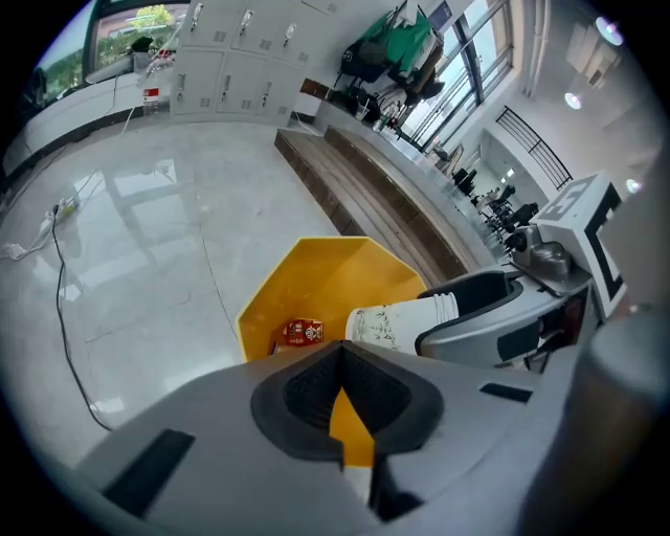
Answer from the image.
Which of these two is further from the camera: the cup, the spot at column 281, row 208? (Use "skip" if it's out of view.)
The spot at column 281, row 208.
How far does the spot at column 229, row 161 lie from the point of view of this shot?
Around 58.5 cm.
